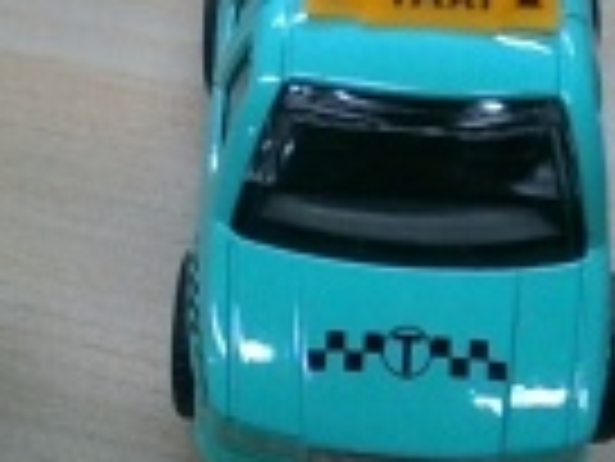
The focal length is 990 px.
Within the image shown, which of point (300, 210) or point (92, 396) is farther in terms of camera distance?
point (92, 396)

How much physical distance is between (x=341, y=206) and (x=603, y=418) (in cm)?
3.0

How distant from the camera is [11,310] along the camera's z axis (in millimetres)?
105

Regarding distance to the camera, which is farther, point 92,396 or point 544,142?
point 92,396

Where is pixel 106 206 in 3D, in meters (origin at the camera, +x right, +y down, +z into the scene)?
(-0.023, -0.003, 0.111)

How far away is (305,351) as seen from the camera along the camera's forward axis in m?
0.079

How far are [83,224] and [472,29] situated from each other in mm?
51

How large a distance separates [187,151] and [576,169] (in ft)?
0.162

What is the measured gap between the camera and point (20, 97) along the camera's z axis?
117 mm

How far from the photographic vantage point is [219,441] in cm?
8.3

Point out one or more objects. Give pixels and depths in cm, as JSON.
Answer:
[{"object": "teal toy taxi", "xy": [404, 237], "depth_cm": 8.1}]

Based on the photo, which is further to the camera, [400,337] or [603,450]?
[603,450]

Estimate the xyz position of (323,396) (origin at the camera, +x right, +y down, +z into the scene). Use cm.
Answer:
(0.1, 1.3, 7.9)

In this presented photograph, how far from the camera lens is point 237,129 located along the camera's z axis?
0.266 ft

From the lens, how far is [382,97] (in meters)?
0.080

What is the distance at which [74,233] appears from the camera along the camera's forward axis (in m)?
0.110

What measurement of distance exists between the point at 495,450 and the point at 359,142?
0.027 m

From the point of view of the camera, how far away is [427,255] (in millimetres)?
81
